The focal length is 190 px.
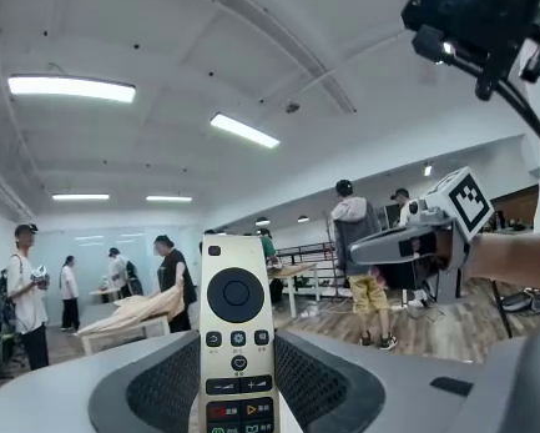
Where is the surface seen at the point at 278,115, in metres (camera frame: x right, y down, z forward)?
(0.199, -1.872, 3.364)

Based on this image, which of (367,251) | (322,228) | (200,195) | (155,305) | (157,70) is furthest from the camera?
(322,228)

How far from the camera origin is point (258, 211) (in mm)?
4787

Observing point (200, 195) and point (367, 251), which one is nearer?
point (367, 251)

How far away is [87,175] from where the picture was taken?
3267 millimetres

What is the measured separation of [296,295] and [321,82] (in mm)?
4005

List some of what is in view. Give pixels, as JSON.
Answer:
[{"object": "gold remote control", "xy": [238, 378]}]

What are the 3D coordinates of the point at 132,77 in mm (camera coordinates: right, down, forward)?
(-1751, -1969, 1881)

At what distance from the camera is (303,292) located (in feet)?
12.923

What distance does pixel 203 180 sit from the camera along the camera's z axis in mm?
5799

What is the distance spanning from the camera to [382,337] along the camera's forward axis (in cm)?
167.0

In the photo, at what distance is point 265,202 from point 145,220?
353.1 cm

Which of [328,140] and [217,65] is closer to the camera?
[217,65]

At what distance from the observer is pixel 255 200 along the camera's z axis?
484.1cm

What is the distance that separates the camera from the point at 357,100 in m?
3.090

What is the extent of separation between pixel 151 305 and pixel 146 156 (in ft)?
12.293

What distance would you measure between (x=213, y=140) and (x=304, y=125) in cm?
195.6

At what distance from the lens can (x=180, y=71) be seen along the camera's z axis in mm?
2088
